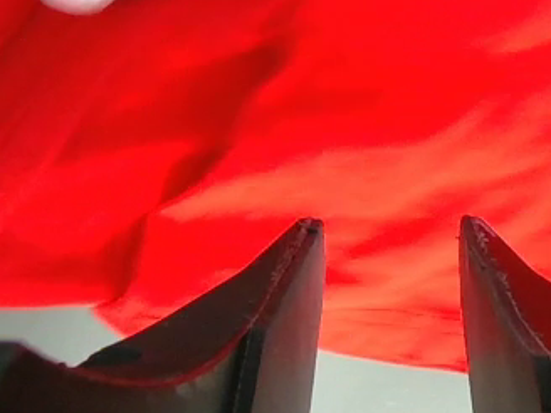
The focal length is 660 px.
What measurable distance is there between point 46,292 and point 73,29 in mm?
77

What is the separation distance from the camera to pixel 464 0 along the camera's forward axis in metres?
0.142

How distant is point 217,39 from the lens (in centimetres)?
13.6

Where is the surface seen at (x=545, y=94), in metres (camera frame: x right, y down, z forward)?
(0.076, -0.032, 0.176)

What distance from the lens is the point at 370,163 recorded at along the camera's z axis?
0.596 feet

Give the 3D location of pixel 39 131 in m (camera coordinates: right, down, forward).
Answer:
(-0.049, -0.016, 0.147)

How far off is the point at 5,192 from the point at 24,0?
0.044m

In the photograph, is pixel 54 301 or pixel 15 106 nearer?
pixel 15 106

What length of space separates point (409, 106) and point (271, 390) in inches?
3.73

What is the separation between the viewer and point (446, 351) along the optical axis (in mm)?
263

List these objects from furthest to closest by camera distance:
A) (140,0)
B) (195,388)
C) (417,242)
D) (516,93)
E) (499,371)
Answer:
1. (417,242)
2. (516,93)
3. (140,0)
4. (499,371)
5. (195,388)

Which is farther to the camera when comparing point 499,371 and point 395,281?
point 395,281

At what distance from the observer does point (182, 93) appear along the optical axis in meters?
0.147

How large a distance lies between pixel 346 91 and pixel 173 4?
4.7cm

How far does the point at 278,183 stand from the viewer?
175mm

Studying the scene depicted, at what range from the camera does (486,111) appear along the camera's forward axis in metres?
0.176

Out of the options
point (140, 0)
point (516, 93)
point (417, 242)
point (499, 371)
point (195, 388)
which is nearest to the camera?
point (195, 388)

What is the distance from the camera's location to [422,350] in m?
0.263

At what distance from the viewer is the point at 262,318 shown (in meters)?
0.091

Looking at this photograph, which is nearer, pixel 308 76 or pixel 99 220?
pixel 308 76

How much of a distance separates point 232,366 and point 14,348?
3.6cm

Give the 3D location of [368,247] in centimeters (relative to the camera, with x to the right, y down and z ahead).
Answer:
(3.0, 1.3, 21.0)

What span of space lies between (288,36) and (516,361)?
0.286 feet
